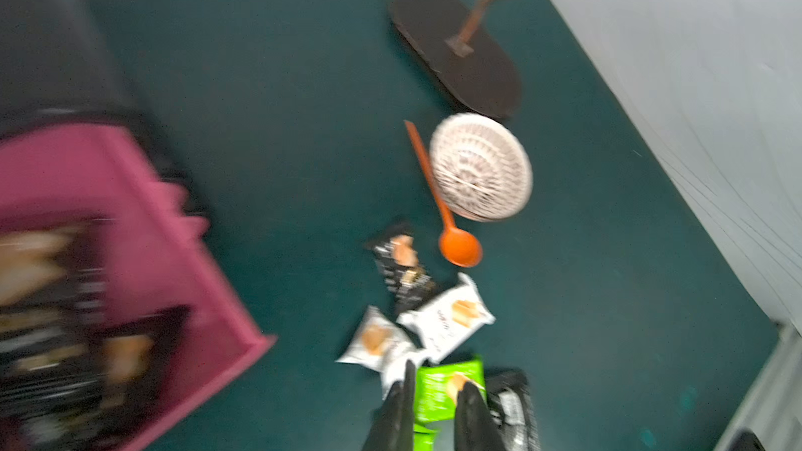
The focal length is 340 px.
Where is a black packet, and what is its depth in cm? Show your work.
Position in the image: (409, 282)
Edges: (383, 230), (419, 306)
Span in pixels = √((419 - 383)² + (306 - 230)²) = 84 px
True span ≈ 7.9 cm
Distance = focal length × true span / span in pixels = 340 × 7.9 / 84 = 32.0 cm
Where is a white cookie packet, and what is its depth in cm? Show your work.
Position in the image: (449, 318)
Edges: (420, 338), (478, 294)
Span in pixels = √((478 - 420)² + (338 - 294)²) = 73 px
True span ≈ 7.2 cm
Distance = focal length × true span / span in pixels = 340 × 7.2 / 73 = 33.5 cm
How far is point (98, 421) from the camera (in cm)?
17.7
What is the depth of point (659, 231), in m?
0.487
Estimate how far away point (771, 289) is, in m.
0.506
